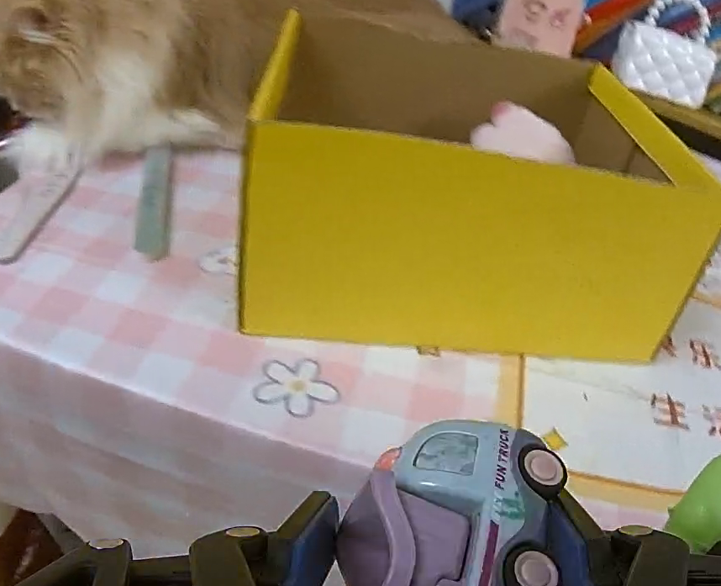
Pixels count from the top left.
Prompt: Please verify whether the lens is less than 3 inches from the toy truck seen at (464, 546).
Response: nope

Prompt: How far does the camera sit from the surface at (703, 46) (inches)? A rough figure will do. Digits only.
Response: 26

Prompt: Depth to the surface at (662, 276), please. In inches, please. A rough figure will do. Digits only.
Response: 12

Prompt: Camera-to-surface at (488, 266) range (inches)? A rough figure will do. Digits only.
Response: 12

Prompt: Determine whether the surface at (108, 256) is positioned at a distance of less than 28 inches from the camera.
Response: yep

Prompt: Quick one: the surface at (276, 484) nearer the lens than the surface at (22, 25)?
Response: yep

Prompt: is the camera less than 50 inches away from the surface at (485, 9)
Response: yep

